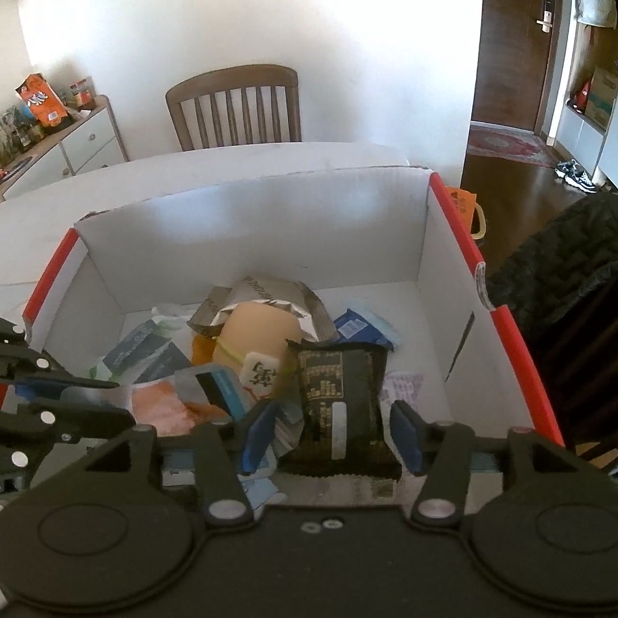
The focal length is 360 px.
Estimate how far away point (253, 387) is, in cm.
17.2
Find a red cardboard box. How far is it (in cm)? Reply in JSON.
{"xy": [507, 323], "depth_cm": 14.7}
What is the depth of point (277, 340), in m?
0.181
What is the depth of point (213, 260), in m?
0.252
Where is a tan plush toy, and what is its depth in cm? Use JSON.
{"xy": [256, 333], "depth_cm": 18.0}
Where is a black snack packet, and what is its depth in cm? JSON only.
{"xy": [338, 408], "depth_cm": 15.1}
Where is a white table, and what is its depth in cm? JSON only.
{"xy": [227, 166], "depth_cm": 46.1}
